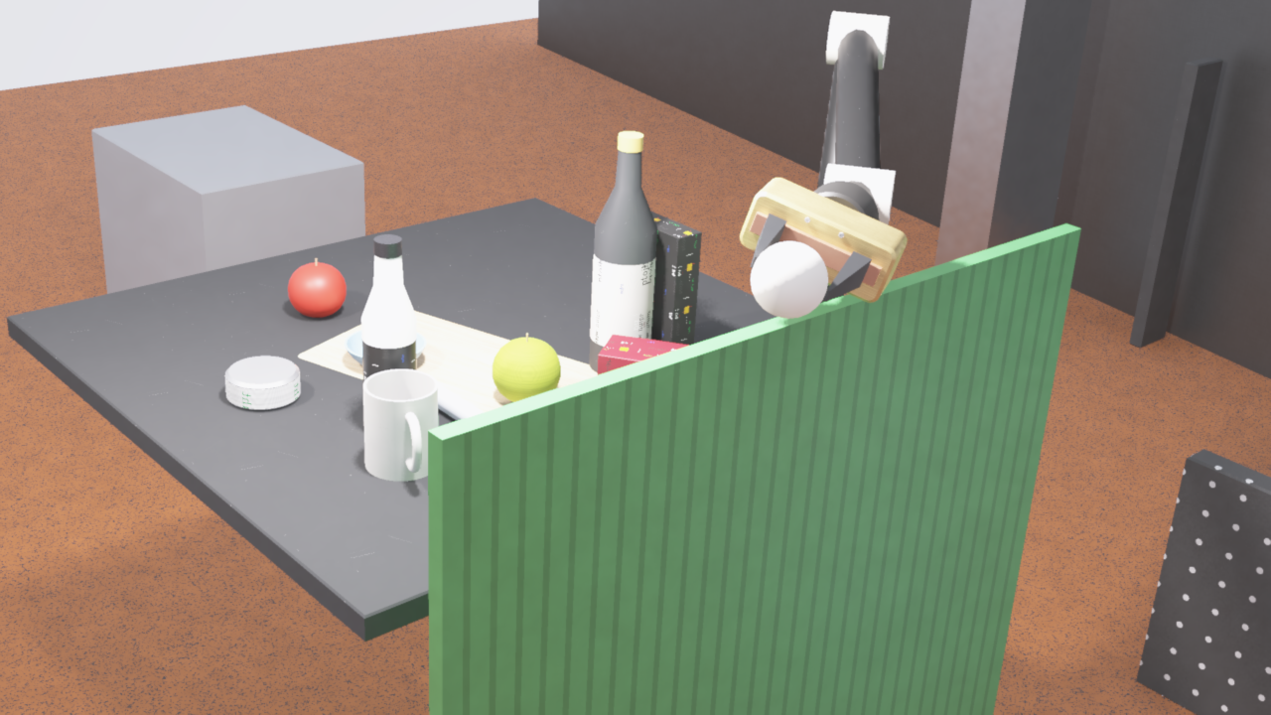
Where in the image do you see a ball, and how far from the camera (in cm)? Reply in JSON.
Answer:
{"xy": [789, 279], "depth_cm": 132.4}

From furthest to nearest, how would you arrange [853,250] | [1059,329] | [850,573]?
[1059,329], [850,573], [853,250]

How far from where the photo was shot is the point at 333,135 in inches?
223.07

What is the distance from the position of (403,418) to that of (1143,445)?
2.560 metres

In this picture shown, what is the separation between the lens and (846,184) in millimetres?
1511

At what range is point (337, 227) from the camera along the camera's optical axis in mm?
3557

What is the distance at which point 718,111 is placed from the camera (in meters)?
5.996

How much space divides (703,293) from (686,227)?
28.0cm

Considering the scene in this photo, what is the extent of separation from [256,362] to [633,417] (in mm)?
642

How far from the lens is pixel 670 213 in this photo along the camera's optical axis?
509.0cm

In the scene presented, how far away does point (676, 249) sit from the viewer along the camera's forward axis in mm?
1913

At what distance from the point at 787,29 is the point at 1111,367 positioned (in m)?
1.975

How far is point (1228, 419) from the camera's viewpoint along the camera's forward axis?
3901 millimetres

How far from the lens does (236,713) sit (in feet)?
8.722

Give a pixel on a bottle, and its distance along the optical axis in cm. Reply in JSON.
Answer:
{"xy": [624, 255], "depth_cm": 187.5}

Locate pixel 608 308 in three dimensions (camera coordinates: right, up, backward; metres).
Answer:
(-0.033, 0.060, -1.908)

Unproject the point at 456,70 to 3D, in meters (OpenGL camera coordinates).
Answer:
(-0.755, 1.211, -6.593)

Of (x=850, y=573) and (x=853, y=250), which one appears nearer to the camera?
(x=853, y=250)
